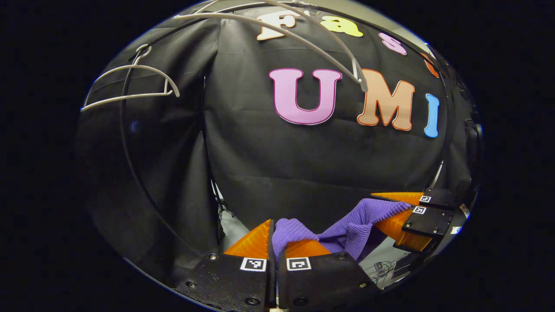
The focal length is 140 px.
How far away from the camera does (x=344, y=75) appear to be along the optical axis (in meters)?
0.42

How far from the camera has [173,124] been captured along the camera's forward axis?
1.431 feet

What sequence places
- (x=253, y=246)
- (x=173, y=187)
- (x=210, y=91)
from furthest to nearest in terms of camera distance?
(x=210, y=91)
(x=173, y=187)
(x=253, y=246)

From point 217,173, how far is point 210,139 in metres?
0.21

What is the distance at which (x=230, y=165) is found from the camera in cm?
65.3

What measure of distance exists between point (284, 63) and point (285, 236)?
0.65 m

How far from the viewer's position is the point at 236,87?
537mm

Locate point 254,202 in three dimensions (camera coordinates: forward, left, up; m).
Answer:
(0.705, 0.125, -0.278)

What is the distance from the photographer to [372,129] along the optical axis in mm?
473

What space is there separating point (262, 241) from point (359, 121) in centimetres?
56.4

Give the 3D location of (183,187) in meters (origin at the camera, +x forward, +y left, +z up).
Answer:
(0.513, 0.426, -0.158)

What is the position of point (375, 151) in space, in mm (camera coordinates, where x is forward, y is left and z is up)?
(500, -430, 26)

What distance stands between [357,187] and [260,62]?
794 millimetres

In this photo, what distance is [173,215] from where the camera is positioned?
42.8cm

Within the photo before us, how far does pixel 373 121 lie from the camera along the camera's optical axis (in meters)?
0.45

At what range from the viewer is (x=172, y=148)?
45.5 cm

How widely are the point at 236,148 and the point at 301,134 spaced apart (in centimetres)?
30.9

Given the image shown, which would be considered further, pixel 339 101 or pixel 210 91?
pixel 210 91

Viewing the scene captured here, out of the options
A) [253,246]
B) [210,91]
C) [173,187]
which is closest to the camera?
[253,246]

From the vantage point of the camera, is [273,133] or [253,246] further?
[273,133]

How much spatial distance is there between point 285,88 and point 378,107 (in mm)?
405

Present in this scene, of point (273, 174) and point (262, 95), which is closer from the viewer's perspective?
point (262, 95)

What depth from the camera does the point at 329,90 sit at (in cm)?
46.5
